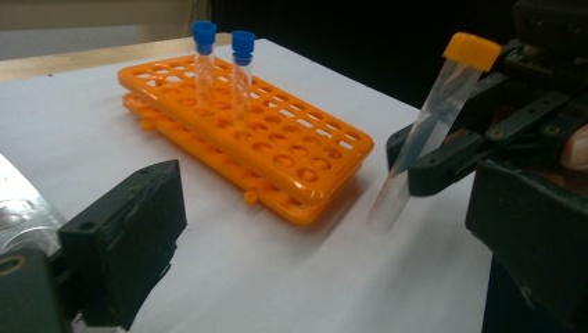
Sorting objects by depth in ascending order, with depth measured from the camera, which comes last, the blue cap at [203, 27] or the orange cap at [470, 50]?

The blue cap

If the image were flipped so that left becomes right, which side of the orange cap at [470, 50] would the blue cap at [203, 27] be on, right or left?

Right

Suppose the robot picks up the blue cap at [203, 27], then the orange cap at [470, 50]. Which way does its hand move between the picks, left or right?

Right

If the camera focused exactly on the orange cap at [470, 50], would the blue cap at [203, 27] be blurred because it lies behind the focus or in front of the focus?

Behind the focus

